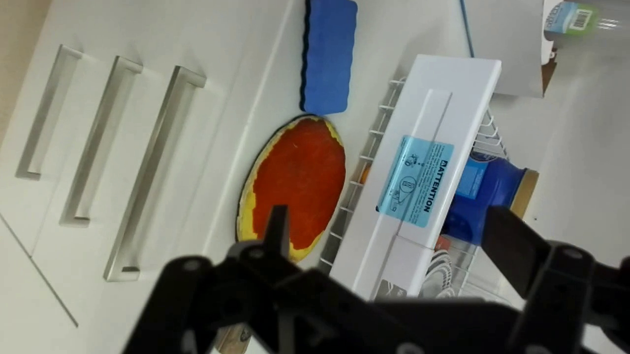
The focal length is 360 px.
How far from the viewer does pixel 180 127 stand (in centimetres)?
39.9

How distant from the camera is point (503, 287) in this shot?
2.261ft

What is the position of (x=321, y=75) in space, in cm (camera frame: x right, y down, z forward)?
(0.4, -9.9, 34.7)

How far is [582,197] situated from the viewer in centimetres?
67.6

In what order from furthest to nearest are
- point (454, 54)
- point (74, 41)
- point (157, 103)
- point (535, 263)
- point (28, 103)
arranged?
1. point (28, 103)
2. point (74, 41)
3. point (454, 54)
4. point (157, 103)
5. point (535, 263)

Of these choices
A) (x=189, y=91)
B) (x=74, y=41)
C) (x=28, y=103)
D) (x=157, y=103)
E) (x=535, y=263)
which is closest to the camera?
(x=535, y=263)

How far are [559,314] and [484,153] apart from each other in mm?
638

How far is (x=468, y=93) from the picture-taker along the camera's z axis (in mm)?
397

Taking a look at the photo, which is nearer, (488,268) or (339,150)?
(339,150)

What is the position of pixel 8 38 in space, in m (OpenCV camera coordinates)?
(-0.713, -0.324, 0.835)

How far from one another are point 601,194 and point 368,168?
490 mm

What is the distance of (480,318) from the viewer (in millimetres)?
89

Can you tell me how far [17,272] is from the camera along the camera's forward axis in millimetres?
615

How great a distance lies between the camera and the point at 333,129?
1.323 feet

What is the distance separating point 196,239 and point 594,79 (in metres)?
0.799

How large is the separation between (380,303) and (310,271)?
2.0 cm

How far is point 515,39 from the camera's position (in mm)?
588

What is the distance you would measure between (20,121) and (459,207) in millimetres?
900

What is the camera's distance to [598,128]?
27.07 inches

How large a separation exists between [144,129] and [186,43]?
122 mm

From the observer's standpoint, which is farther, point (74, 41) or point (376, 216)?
point (74, 41)

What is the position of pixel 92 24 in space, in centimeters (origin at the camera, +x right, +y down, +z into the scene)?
(-40.5, -27.7, 65.0)
